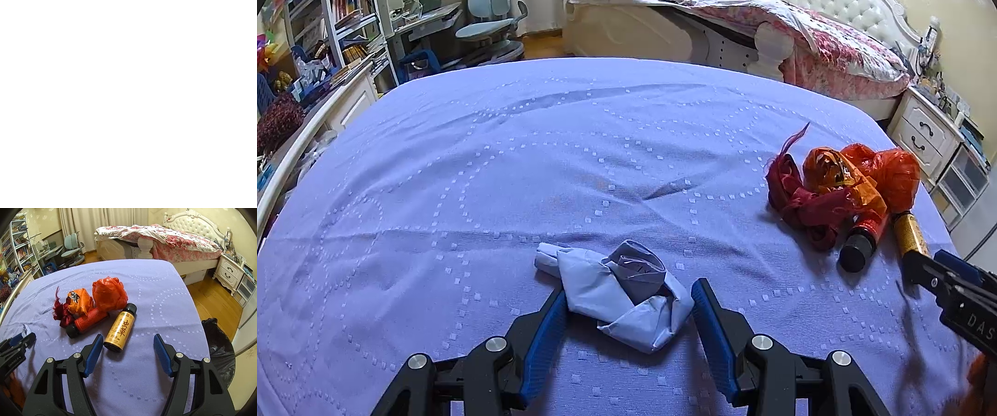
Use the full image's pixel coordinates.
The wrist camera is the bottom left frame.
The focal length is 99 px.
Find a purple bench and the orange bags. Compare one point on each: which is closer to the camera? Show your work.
Purple bench: pixel (160, 291), depth ≈ 18.4 cm
Orange bags: pixel (109, 293), depth ≈ 11.8 cm
Comparison: 11.8 < 18.4
Closer: orange bags
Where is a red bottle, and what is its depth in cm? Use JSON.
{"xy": [87, 322], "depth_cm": 13.0}
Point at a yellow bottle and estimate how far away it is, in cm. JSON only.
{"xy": [120, 329], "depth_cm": 11.2}
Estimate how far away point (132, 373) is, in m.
0.100
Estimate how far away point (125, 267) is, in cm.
26.1
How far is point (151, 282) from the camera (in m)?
0.205
